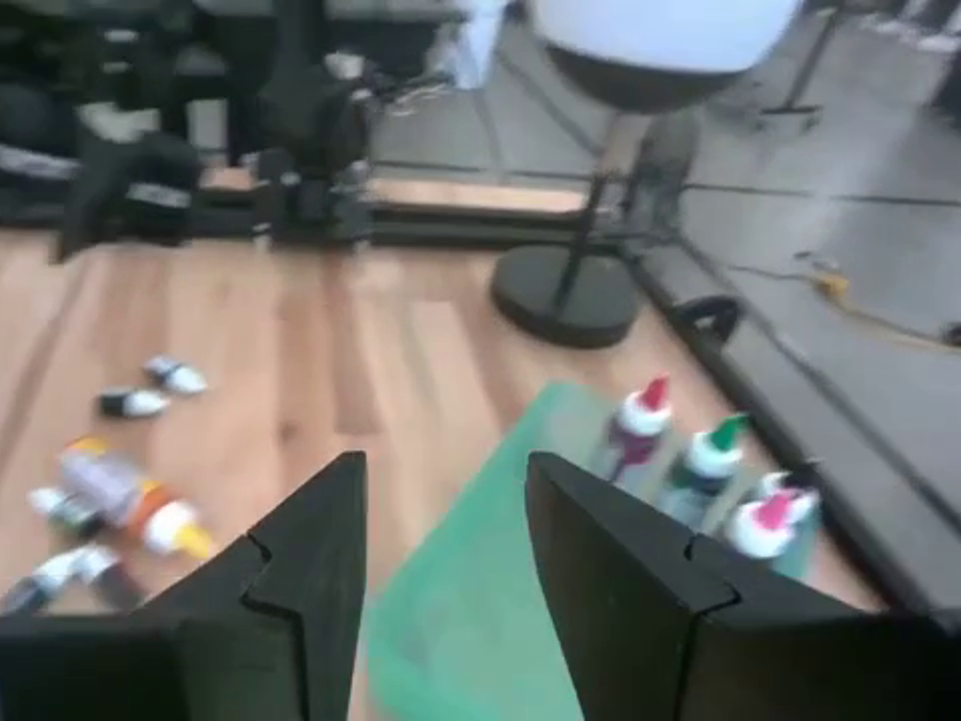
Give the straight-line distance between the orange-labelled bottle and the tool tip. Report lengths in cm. Roughly 32 centimetres.
